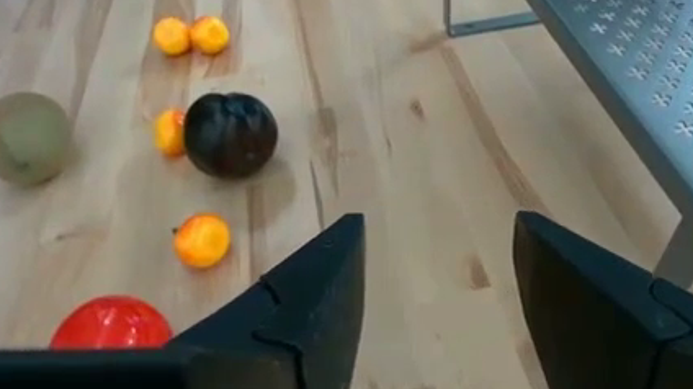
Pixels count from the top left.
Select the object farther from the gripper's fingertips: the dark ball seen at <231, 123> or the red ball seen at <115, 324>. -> the dark ball
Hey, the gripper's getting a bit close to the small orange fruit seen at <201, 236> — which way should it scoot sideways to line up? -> left
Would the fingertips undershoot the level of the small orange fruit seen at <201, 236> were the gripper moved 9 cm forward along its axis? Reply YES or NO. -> YES
